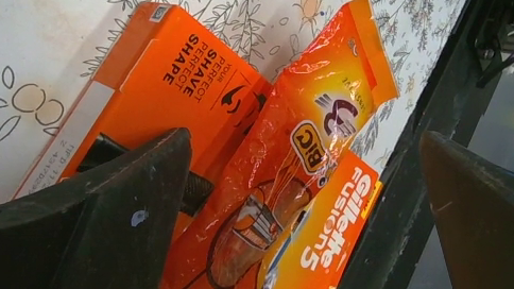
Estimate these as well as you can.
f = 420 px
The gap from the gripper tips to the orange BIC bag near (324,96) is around 3 centimeters.
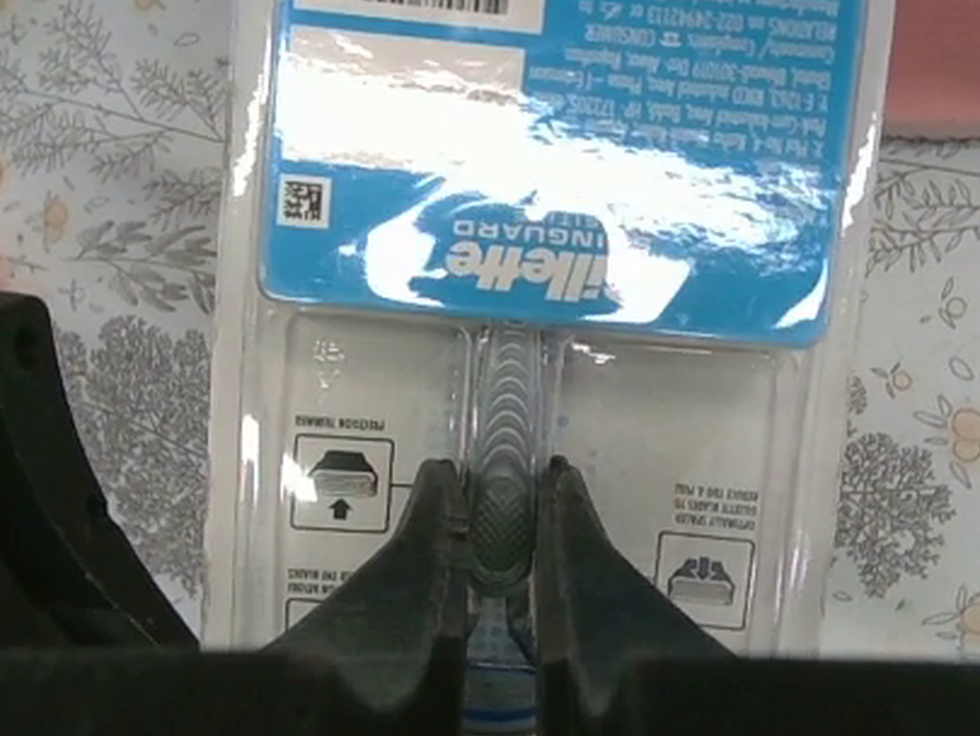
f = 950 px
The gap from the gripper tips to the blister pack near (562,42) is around 7 centimeters.
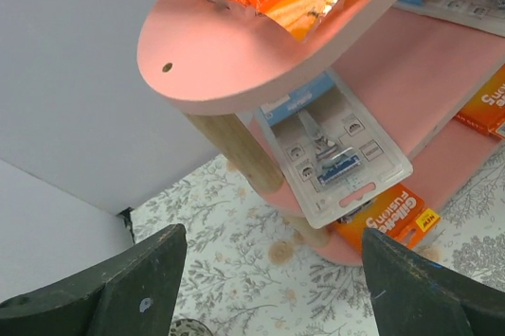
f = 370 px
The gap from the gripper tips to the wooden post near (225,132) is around 15 centimeters.
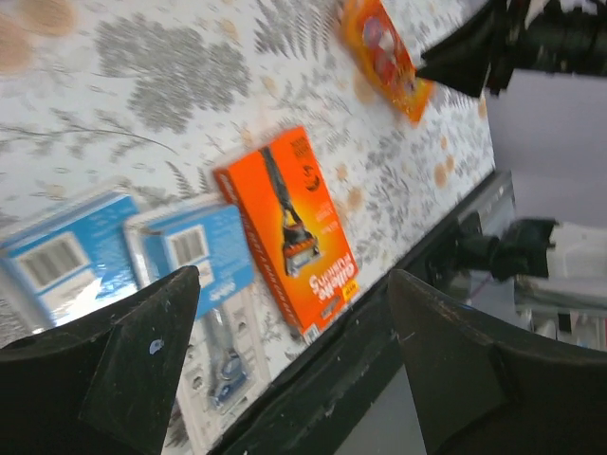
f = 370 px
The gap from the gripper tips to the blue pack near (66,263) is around 16 centimeters.
